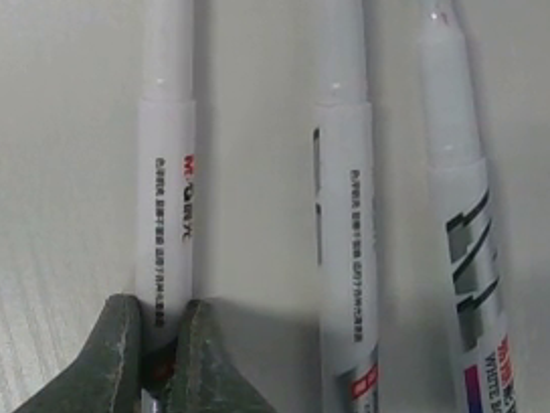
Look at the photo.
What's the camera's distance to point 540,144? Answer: Around 13.8 centimetres.
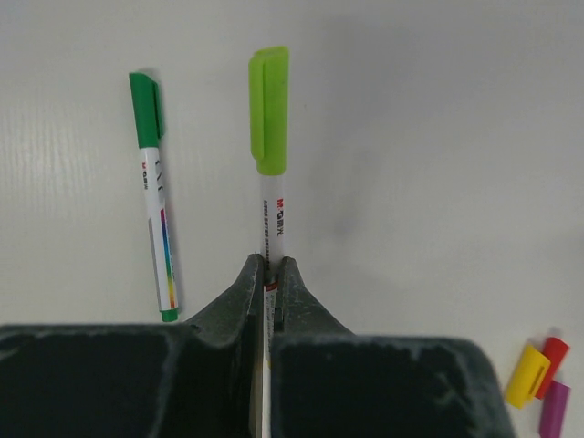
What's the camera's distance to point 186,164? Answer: Around 21.0 centimetres.
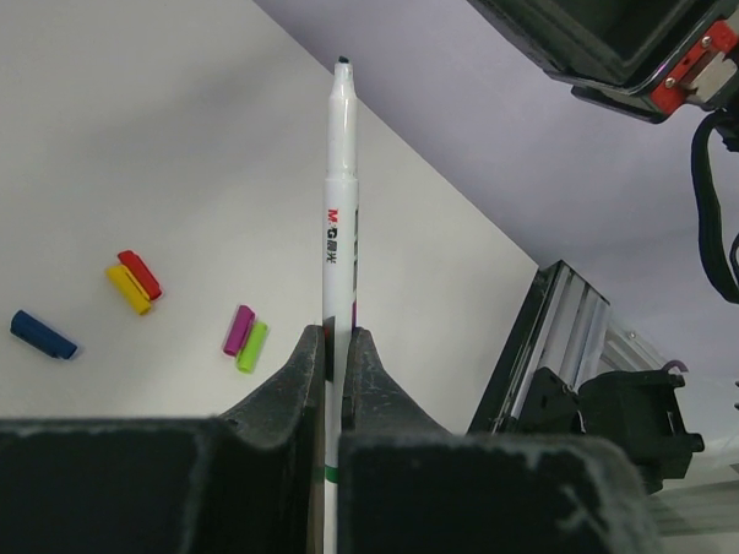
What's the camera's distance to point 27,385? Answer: Around 29.0 centimetres.
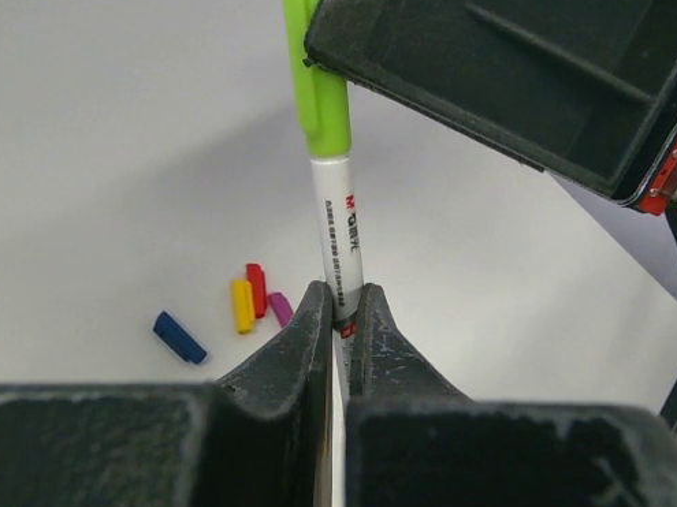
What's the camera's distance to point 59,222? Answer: Around 38.8 centimetres.
